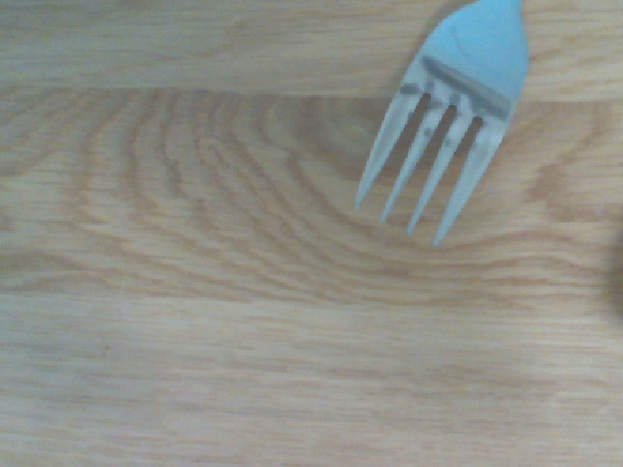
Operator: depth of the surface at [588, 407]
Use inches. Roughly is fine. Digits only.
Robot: 8
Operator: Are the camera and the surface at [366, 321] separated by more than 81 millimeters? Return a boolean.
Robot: True
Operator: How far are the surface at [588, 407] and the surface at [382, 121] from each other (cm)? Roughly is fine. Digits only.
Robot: 9
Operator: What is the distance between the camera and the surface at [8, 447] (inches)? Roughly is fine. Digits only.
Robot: 8
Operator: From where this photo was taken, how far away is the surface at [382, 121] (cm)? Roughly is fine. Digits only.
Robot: 20
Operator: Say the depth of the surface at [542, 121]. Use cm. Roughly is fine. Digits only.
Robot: 20
